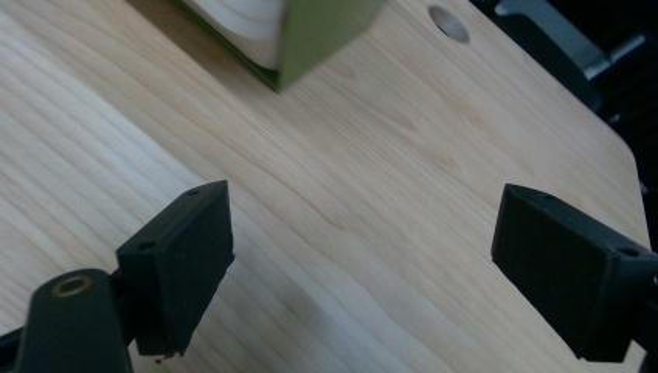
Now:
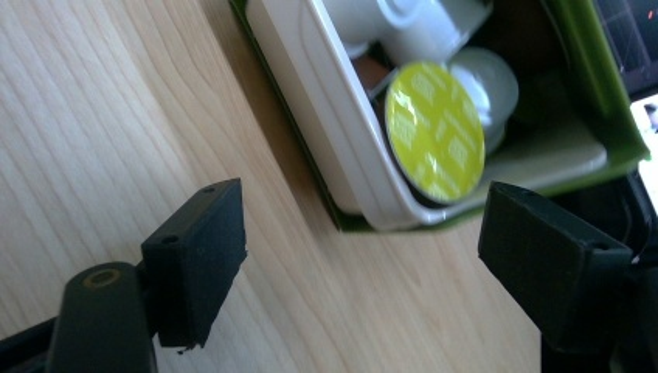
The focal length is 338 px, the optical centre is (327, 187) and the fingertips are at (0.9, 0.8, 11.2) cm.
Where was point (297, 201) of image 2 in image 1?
[217, 78]
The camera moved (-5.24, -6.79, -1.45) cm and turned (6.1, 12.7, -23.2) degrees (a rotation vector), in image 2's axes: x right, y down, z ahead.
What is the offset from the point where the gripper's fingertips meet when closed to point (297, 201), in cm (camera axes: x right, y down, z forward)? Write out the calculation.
In image 1: (217, 78)
Lens distortion: small
Corrected for the turn = (217, 78) rotated by (-6.1, -12.7, 23.2) degrees = (184, 57)
Parallax in y = 57 - 201 = -144 px
Pixels from centre = 57 - 187 = -130 px
Depth = (focal length × move down - pixels from centre × move ahead) / parallax = (338 × (-6.79) - (-130) × (-1.45)) / (-144) = (-2295.02 - 188.5) / (-144) = -2483.52 / (-144) = 17.2 cm
Right of the camera = (x - centre x) × depth / focal length = (297 - 327) × 17.2 / 338 = -1.5 cm
Down from the camera = (y - centre y) × depth / focal length = (201 - 187) × 17.2 / 338 = 0.7 cm
From the fingertips = (right, down, depth) - fingertips = (-1.5, 0.7, 17.2) - (0.9, 0.8, 11.2) = (-2.4, -0.1, 6.0) cm
Would closing now pinch that exact spot? no
